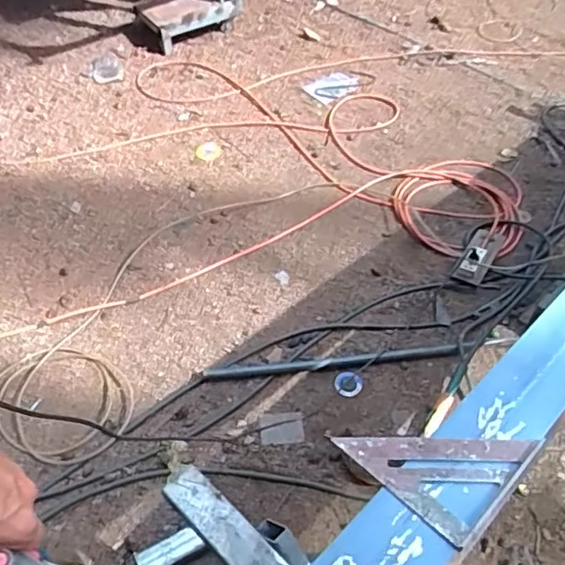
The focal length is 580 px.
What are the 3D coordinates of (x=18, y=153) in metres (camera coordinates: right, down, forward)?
(-0.982, -0.480, 2.153)

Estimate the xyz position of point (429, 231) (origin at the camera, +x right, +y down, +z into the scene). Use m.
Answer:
(0.490, -0.171, 1.943)

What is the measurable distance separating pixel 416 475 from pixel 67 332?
124.4cm

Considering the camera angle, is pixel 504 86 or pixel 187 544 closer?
pixel 187 544

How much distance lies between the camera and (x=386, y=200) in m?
2.04

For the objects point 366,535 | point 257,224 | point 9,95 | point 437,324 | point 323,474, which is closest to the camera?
point 366,535

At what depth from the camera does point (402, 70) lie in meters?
2.59

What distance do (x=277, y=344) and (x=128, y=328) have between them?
43.1 centimetres

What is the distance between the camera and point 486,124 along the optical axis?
2.35 meters

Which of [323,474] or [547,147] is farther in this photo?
[547,147]

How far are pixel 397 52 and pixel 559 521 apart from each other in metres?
2.10

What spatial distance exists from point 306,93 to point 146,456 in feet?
5.50

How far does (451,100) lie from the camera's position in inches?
95.86

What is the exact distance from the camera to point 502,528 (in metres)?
1.31

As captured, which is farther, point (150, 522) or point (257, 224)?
point (257, 224)

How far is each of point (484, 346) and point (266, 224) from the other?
786 millimetres

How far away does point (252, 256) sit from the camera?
73.05 inches

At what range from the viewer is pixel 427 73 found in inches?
102.19

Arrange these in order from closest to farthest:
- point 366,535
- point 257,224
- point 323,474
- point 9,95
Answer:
point 366,535, point 323,474, point 257,224, point 9,95

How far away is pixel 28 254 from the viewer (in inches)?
71.59

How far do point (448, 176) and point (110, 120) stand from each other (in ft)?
4.34

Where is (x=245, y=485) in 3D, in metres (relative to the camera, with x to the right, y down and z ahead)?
(-0.087, 0.481, 1.357)

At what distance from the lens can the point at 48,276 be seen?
69.73 inches
